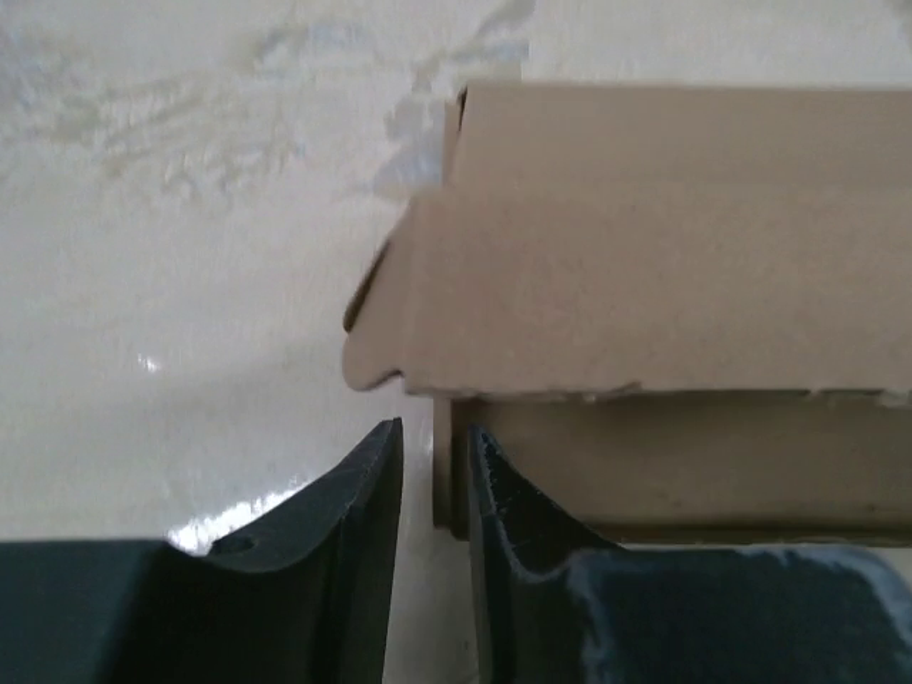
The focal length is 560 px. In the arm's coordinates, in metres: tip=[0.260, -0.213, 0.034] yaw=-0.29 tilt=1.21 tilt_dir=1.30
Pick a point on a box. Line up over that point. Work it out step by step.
Box: pixel (650, 281)
Spot straight below the gripper: (434, 438)
Gap right in the picture ≈ 0.043 m
Gap up in the picture ≈ 0.016 m
Picture right, in the arm's axes = (cos(yaw), sin(yaw)) = (cos(-0.29), sin(-0.29)) = (0.958, -0.286)
Picture up, in the arm's axes = (-sin(yaw), cos(yaw)) = (0.286, 0.958)
Move = gap right × picture right + gap up × picture up = 0.043 × (0.958, -0.286) + 0.016 × (0.286, 0.958) = (0.046, 0.003) m
Goal = tip + move = (0.260, -0.213) + (0.046, 0.003) = (0.306, -0.210) m
Length of the move = √(0.046² + 0.003²) = 0.046 m
Already lined up (within 0.02 m)? 0.046 ≥ 0.02, so no
